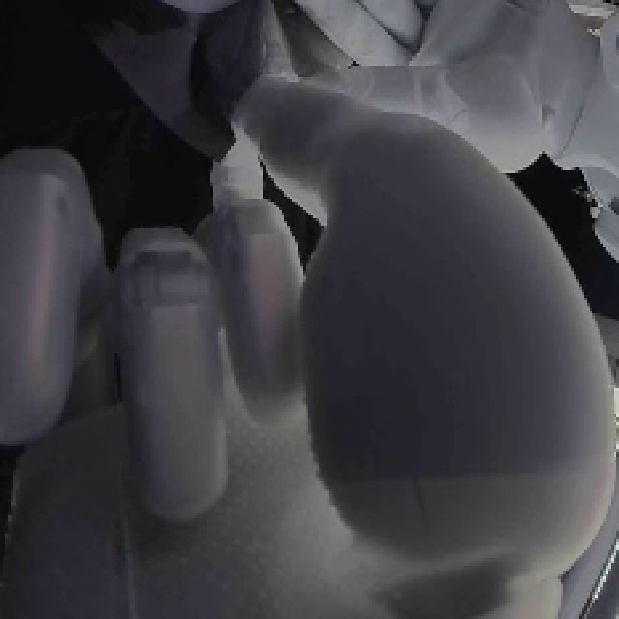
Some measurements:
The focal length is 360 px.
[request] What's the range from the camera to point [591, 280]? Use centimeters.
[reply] 247.5
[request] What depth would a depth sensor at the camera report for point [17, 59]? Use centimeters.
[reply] 31.8
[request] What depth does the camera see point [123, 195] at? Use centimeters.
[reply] 50.8
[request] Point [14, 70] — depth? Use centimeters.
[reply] 32.0
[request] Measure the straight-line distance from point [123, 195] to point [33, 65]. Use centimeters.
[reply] 21.3
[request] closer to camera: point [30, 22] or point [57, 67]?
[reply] point [30, 22]
